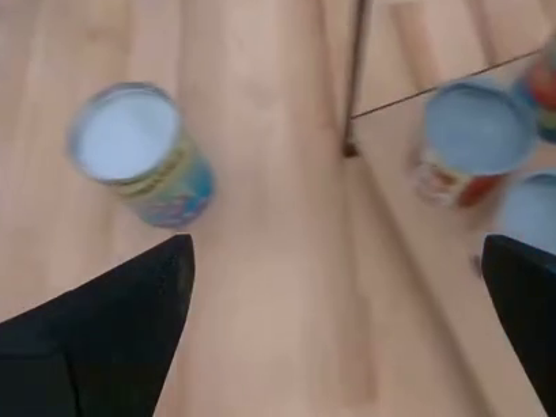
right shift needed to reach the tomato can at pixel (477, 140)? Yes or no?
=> Yes
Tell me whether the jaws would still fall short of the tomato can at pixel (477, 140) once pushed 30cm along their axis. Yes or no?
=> No
